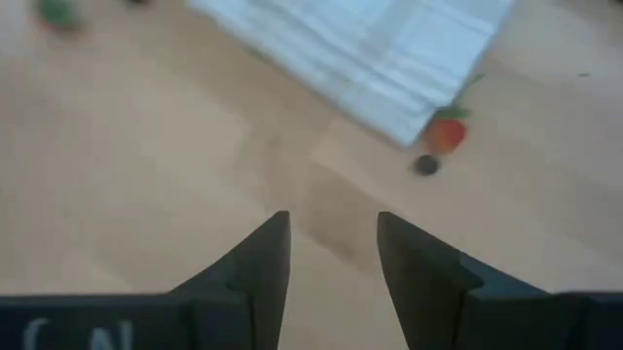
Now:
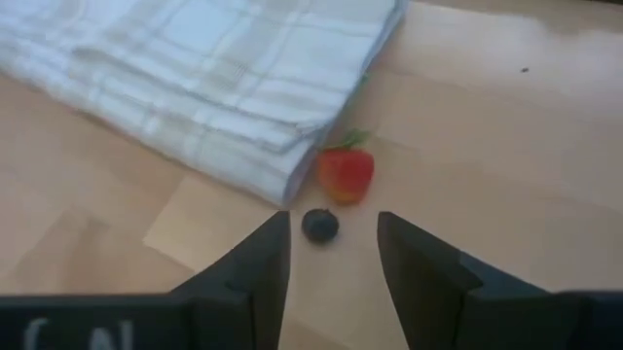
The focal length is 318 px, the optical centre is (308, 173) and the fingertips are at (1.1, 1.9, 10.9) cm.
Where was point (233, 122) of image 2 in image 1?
[382, 87]
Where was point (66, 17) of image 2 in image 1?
out of view
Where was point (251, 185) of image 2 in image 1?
[387, 132]
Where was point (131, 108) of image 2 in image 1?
[304, 59]
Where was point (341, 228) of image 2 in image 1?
[440, 168]
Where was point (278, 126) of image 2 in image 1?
[414, 97]
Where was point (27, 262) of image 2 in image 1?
[232, 161]
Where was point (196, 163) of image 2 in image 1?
[349, 110]
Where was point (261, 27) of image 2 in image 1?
[401, 11]
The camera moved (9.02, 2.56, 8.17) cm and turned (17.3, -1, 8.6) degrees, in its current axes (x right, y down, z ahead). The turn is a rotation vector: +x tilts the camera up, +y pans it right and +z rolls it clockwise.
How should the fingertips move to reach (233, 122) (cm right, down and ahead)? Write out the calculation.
Same point in image 1: (382, 87)
Lens distortion: small
With the camera's turn undone = (382, 87) rotated by (-17.3, 1, -8.6) degrees = (379, 174)
Disparity in x = 379 - 233 = 146 px
Pixels from centre = 379 - 308 = 71 px
Depth = (focal length × move right - pixels from centre × move ahead) / disparity = (318 × 9.02 - 71 × 8.17) / 146 = (2868.36 - 580.07) / 146 = 2288.29 / 146 = 15.7 cm
Right of the camera = (x - centre x) × depth / focal length = (233 - 308) × 15.7 / 318 = -3.7 cm
Down from the camera = (y - centre y) × depth / focal length = (122 - 173) × 15.7 / 318 = -2.5 cm
From the fingertips = (right, down, depth) - fingertips = (-3.7, -2.5, 15.7) - (1.1, 1.9, 10.9) = (-4.8, -4.4, 4.8) cm
Between the fingers? no
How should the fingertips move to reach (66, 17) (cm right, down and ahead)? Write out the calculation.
Same point in image 1: out of view, so can't triangulate
Estimated depth ≈ 21.5 cm
Right of the camera ≈ -16.6 cm
Down from the camera ≈ -10.8 cm
From the fingertips = (right, down, depth) - fingertips = (-16.6, -10.8, 21.5) - (1.1, 1.9, 10.9) = (-17.7, -12.7, 10.6) cm
Between the fingers? no
